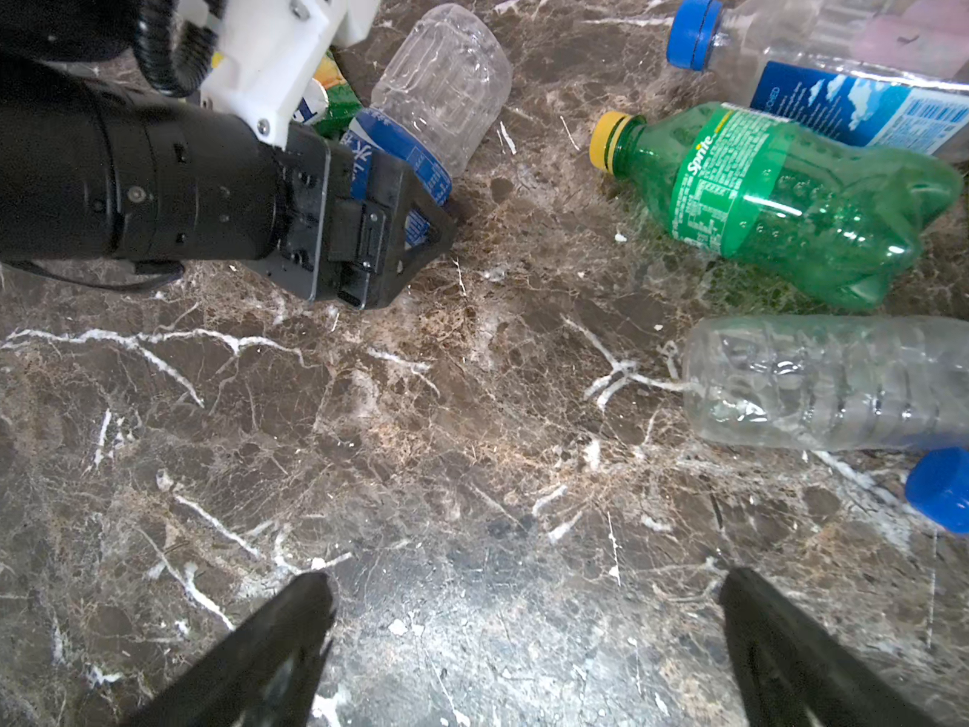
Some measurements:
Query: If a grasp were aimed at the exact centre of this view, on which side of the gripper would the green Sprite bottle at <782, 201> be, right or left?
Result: right
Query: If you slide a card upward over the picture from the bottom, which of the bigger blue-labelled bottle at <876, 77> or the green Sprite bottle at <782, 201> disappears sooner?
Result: the green Sprite bottle
